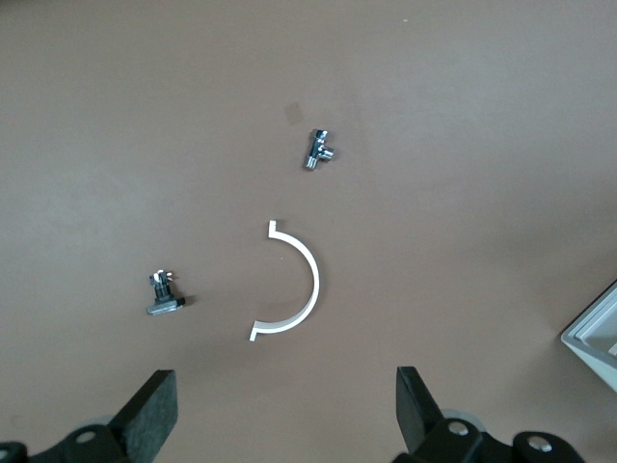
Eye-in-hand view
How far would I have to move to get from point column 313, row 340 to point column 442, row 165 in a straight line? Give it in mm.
348
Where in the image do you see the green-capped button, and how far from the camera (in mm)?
No green-capped button visible
